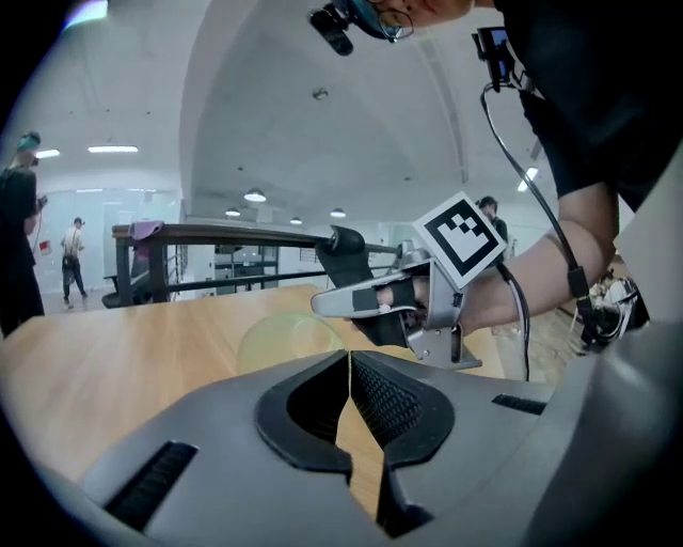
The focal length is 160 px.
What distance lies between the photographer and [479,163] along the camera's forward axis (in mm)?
2764

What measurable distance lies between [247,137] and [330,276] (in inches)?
143.45

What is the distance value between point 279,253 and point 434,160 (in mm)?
6154

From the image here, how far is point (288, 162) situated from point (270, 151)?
0.554 m

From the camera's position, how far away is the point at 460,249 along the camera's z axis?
11.1 cm

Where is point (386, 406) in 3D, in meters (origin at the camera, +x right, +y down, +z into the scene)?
(0.022, 0.072, 0.069)

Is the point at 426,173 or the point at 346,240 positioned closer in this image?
the point at 346,240

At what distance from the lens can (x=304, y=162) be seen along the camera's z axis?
3.406 m

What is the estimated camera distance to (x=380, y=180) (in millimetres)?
4072

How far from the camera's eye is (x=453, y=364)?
122 mm

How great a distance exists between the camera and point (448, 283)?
4.47 inches

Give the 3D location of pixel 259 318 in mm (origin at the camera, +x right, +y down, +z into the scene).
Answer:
(-223, 123, 381)

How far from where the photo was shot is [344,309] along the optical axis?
14.1 cm

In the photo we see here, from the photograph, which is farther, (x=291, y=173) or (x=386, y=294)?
(x=291, y=173)

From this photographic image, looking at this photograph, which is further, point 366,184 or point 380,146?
point 366,184

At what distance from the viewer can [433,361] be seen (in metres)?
0.128

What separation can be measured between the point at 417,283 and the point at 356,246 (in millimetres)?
918

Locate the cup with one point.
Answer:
(285, 340)
